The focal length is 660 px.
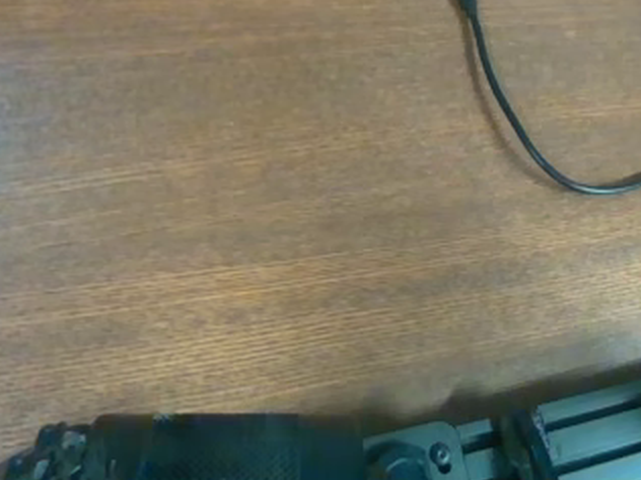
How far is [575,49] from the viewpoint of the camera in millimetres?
387

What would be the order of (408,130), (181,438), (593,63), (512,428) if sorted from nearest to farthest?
(181,438)
(512,428)
(408,130)
(593,63)

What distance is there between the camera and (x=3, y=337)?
31.7 centimetres

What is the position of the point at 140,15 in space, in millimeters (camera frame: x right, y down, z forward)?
(-94, -121, 369)

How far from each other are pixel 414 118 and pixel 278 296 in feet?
0.407

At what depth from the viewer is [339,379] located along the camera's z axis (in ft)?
1.051

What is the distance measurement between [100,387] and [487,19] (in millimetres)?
291

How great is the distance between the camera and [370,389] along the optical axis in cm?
32.0

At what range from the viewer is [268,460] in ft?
0.531

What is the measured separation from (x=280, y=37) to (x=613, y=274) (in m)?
0.227

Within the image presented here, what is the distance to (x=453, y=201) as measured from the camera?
1.152 feet

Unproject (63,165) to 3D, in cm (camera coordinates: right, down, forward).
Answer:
(-12.2, -3.7, 34.2)

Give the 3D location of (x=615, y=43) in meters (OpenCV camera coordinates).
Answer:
(0.186, -0.125, 0.390)

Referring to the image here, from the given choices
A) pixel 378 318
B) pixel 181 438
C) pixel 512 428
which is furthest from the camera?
pixel 378 318

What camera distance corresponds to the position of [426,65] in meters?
0.374

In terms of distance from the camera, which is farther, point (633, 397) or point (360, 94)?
point (360, 94)

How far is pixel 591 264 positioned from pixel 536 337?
0.054 meters

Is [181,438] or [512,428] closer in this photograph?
[181,438]

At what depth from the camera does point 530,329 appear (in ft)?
1.094

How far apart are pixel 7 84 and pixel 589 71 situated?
31.9 centimetres

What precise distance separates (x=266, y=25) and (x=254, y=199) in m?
0.103

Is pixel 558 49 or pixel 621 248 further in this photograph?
pixel 558 49

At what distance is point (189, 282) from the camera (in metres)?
0.329
